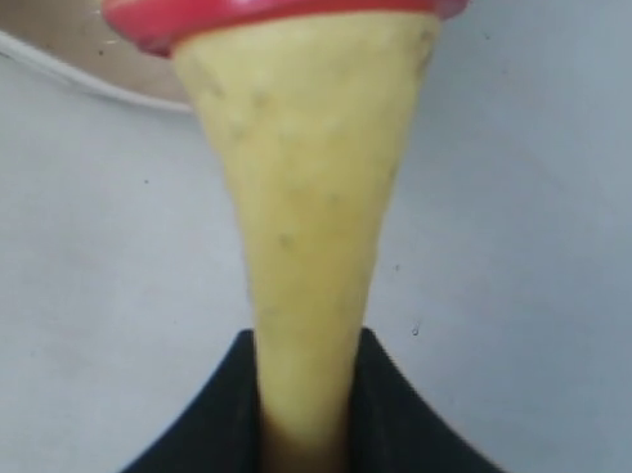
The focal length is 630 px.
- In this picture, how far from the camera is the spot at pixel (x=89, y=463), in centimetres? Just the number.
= 26.8
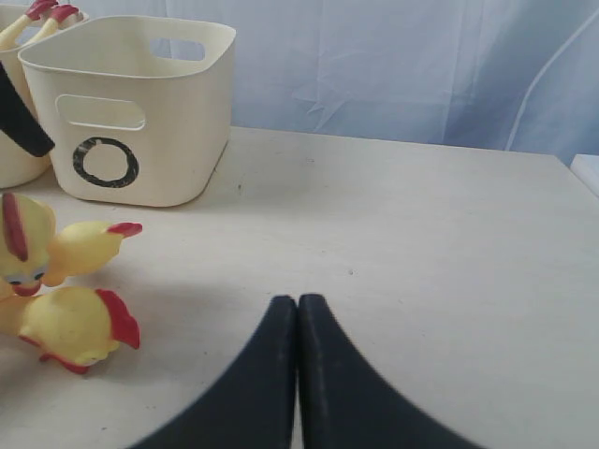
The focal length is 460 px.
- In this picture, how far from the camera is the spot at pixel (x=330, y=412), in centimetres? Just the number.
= 6.7
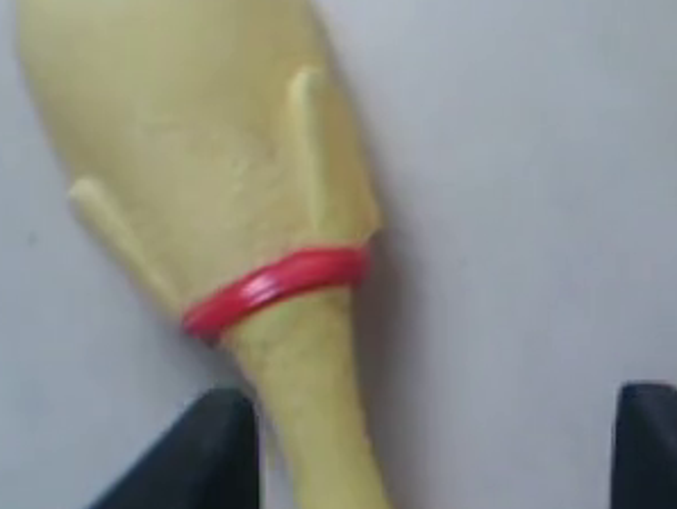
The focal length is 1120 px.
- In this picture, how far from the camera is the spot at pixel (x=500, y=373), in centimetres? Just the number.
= 34.1
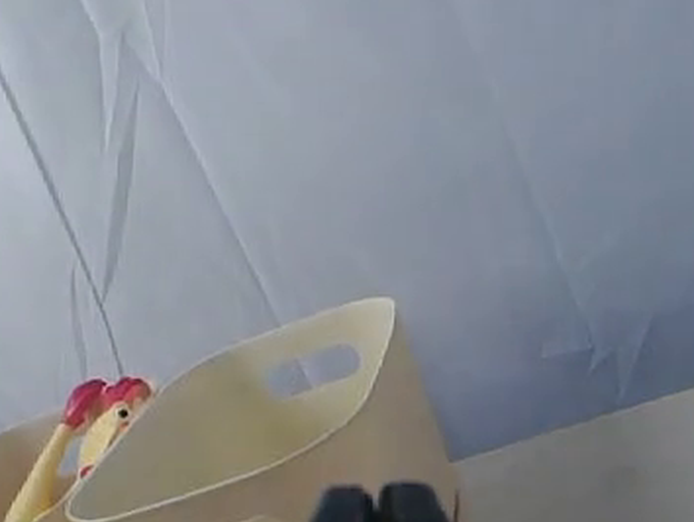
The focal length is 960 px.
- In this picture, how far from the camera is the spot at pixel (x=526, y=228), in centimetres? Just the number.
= 78.9
